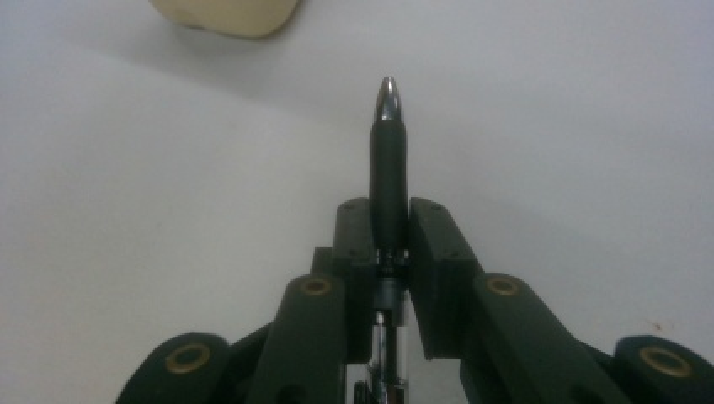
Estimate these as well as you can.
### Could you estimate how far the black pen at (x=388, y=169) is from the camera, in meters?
Close to 0.092 meters.

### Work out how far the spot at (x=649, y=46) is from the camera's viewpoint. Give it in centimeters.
The spot at (x=649, y=46) sits about 18.8 centimeters away.

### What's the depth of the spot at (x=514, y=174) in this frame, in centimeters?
It's roughly 16.8 centimeters from the lens.

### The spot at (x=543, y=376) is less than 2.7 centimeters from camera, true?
No

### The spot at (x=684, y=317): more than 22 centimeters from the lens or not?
No

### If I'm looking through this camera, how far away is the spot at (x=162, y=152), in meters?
Estimated at 0.186 meters.

